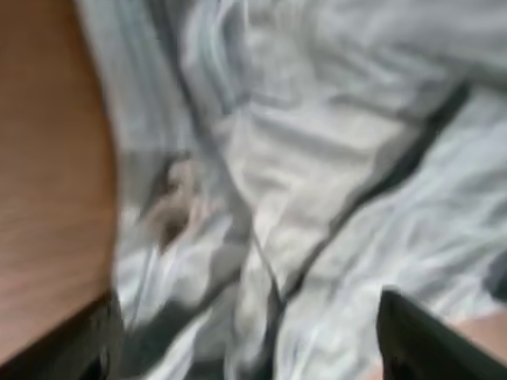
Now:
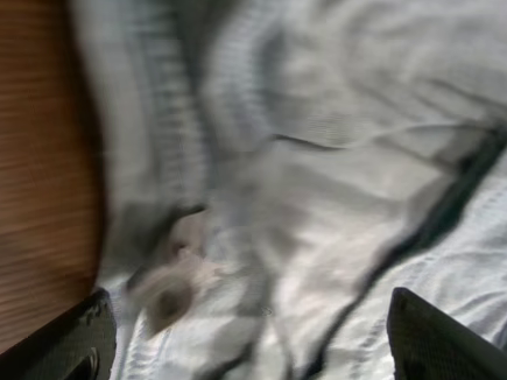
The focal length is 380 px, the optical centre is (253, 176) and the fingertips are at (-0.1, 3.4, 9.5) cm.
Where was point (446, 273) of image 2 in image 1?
[419, 216]
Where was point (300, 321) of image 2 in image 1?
[280, 250]
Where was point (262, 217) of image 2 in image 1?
[237, 162]
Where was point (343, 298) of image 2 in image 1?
[318, 233]
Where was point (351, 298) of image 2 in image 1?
[325, 234]
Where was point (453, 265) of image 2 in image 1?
[425, 209]
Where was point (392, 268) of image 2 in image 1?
[362, 209]
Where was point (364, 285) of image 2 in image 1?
[336, 222]
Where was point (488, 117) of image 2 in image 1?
[453, 74]
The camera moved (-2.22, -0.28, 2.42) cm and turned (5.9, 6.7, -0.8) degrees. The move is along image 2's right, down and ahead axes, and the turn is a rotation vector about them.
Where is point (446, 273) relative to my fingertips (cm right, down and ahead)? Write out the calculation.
In image 1: (419, 216)
Lens distortion: small
Corrected for the turn = (419, 216) rotated by (-5.9, -6.7, 0.8) degrees = (370, 256)
Parallax in x = 370 - 446 = -76 px
Pixels from centre = 370 - 253 = 117 px
Depth = (focal length * move right - pixels from centre * move ahead) / parallax = (380 * (-2.22) - 117 * 2.42) / (-76) = (-843.6 - 283.14) / (-76) = -1126.74 / (-76) = 14.8 cm
Right of the camera ≈ 7.6 cm
Down from the camera ≈ 3.9 cm
Offset = (right, down, depth) - fingertips = (7.6, 3.9, 14.8) - (-0.1, 3.4, 9.5) = (7.7, 0.5, 5.3) cm
Would closing now pinch that exact spot? no
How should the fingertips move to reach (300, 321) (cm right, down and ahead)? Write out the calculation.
In image 1: (280, 250)
Lens distortion: small
Corrected for the turn = (280, 250) rotated by (-5.9, -6.7, 0.8) degrees = (234, 292)
Parallax in x = 234 - 300 = -66 px
Pixels from centre = 234 - 253 = -19 px
Depth = (focal length * move right - pixels from centre * move ahead) / parallax = (380 * (-2.22) - (-19) * 2.42) / (-66) = (-843.6 - (-45.98)) / (-66) = -797.62 / (-66) = 12.1 cm
Right of the camera = (x - centre x) * depth / focal length = (300 - 253) * 12.1 / 380 = 1.5 cm
Down from the camera = (y - centre y) * depth / focal length = (321 - 176) * 12.1 / 380 = 4.6 cm
Offset = (right, down, depth) - fingertips = (1.5, 4.6, 12.1) - (-0.1, 3.4, 9.5) = (1.6, 1.2, 2.6) cm
Would closing now pinch that exact spot? no
